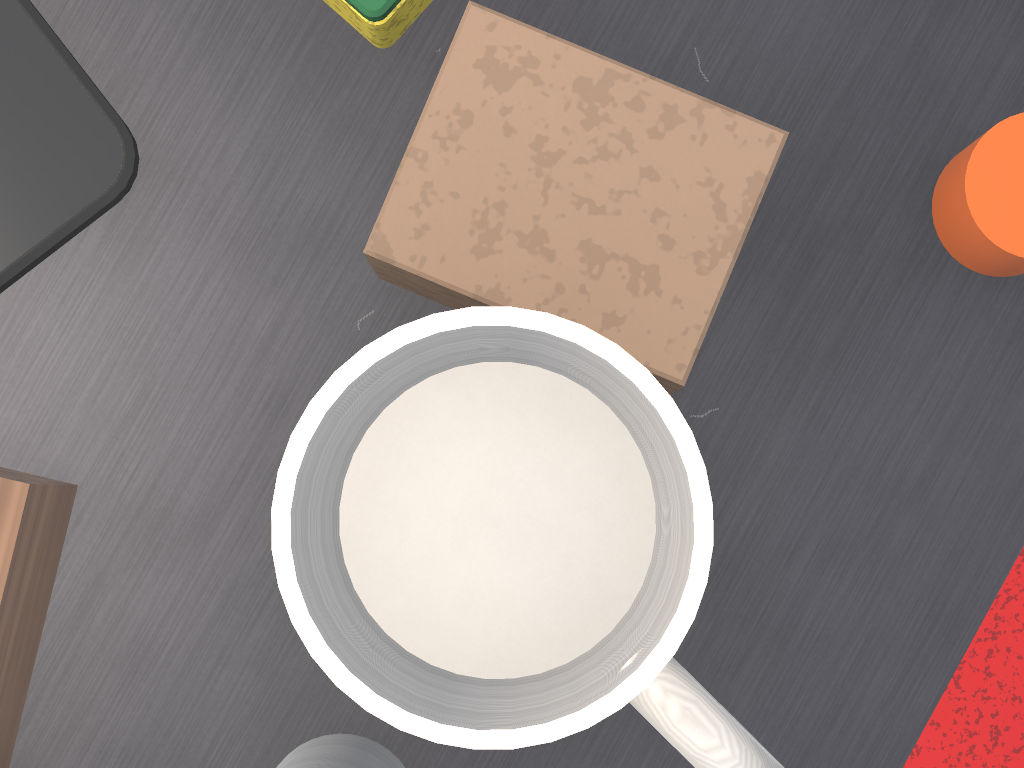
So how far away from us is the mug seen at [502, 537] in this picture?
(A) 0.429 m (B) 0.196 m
A
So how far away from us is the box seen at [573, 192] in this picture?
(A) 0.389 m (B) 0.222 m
A
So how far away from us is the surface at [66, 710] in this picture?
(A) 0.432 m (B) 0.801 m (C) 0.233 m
A
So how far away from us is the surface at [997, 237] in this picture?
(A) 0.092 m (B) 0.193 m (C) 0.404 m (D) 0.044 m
C
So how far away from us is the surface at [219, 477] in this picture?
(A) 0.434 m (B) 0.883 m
A
